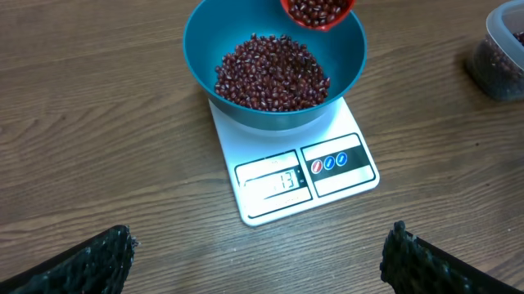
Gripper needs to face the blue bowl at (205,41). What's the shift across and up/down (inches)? 2.3 inches to the left; 2.0 inches up.
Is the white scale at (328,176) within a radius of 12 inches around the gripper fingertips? Yes.
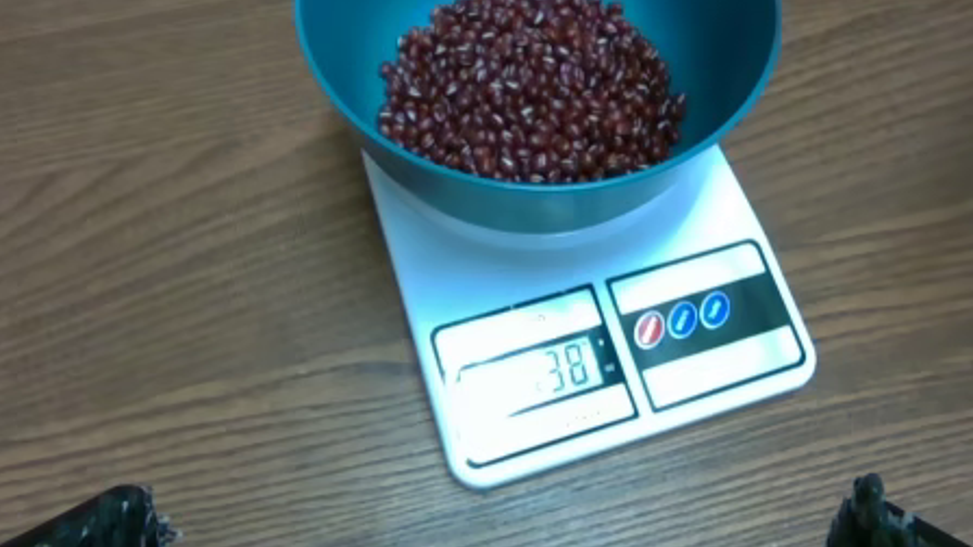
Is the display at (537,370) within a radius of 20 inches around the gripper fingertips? Yes.
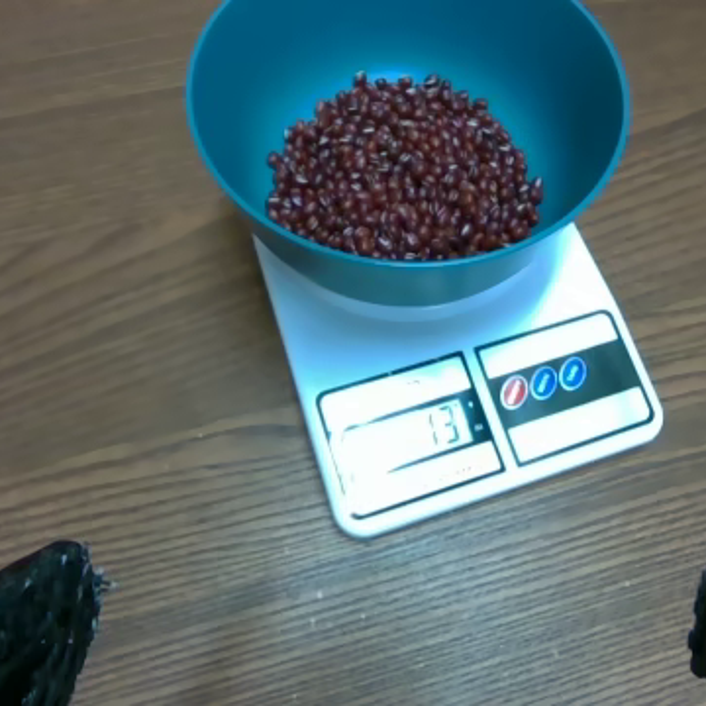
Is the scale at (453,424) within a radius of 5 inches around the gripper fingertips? No.
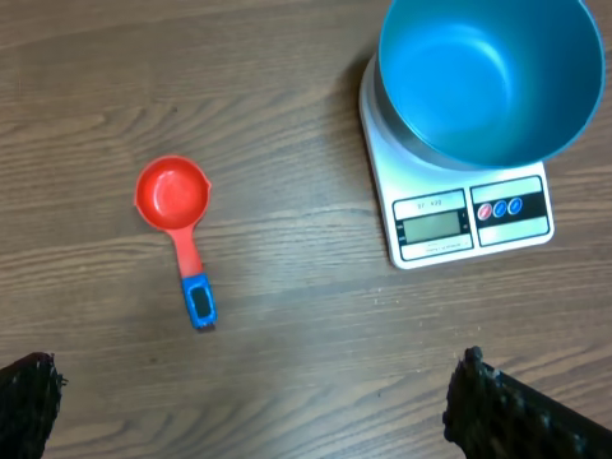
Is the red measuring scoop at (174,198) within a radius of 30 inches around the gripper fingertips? Yes.
